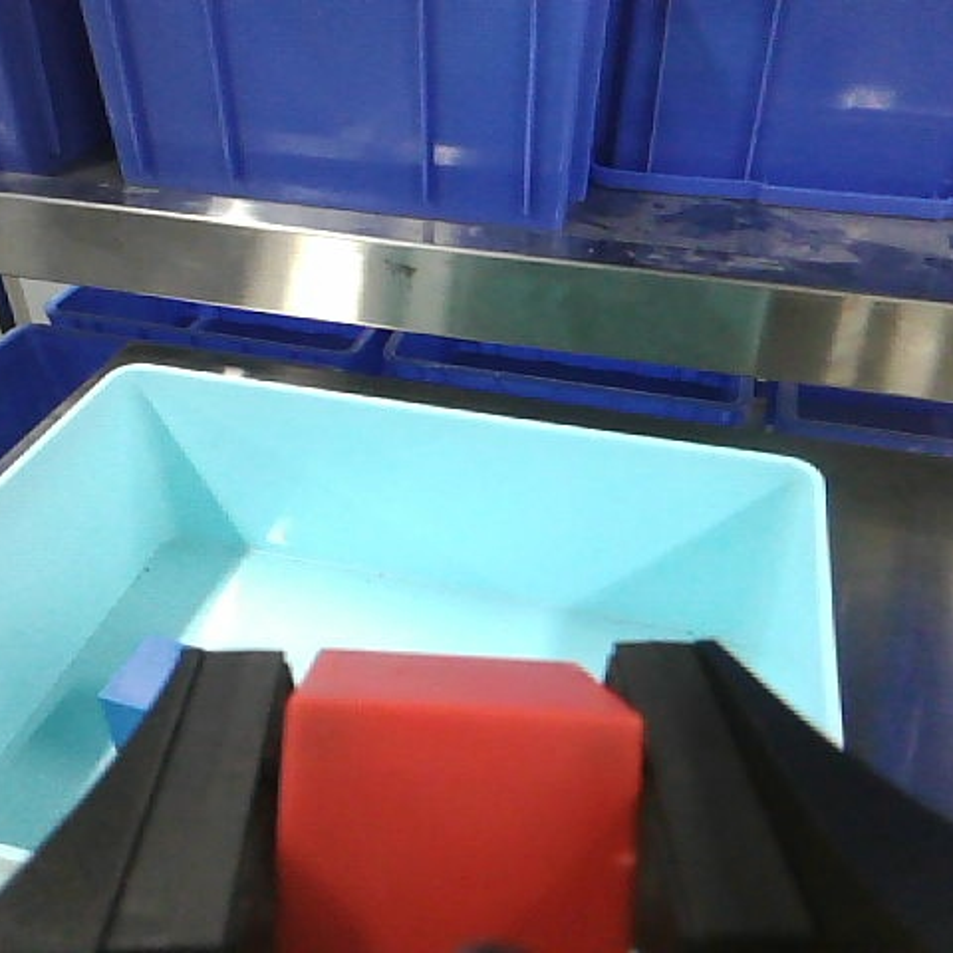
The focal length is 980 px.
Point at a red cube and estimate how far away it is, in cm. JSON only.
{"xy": [459, 793], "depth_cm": 9.3}
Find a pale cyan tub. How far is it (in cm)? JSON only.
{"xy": [209, 511], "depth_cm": 49.6}
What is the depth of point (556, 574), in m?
0.461
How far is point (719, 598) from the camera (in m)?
0.445
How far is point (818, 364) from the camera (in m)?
0.547
